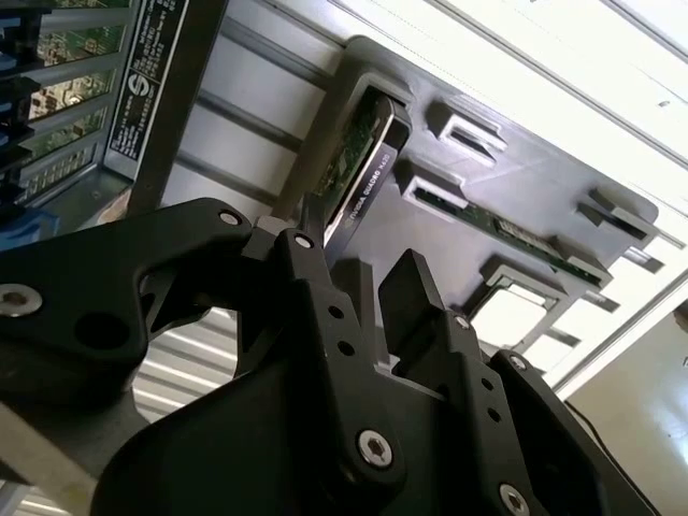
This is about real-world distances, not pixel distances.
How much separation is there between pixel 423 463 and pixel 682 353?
193.6cm

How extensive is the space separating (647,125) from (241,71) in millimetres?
231

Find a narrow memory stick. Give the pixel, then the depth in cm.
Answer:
[506,231], 25.2 cm

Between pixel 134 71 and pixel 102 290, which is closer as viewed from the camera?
pixel 102 290

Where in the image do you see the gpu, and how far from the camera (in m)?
(361, 162), 0.175 m

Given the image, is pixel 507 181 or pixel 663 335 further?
pixel 663 335

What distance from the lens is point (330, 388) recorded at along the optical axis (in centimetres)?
6.8

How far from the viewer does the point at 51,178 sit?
18.7cm

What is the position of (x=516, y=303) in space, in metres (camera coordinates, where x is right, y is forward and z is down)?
(0.115, 0.281, 0.031)

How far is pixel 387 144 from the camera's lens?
0.564 ft

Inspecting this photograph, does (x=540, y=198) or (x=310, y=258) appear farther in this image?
(x=540, y=198)

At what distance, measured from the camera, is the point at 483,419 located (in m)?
0.08

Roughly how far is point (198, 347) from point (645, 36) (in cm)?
34.9

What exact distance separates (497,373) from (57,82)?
17.8 cm

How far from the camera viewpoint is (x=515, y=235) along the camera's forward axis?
0.25m

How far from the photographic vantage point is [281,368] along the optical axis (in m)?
0.08

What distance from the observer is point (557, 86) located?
230 millimetres

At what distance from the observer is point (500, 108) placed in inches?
9.29

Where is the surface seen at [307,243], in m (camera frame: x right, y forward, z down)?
(-0.010, 0.117, -0.004)
